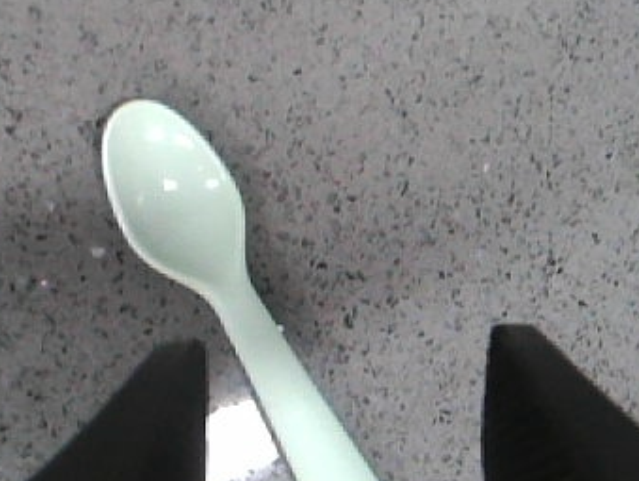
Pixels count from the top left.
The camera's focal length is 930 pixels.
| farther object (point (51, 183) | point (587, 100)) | Point (587, 100). |
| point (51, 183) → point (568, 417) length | 19.7 centimetres. |
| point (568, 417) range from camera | 9.6 centimetres. |
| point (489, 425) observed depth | 11.8 centimetres. |
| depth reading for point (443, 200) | 29.2 centimetres. |
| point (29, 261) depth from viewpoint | 26.1 centimetres. |
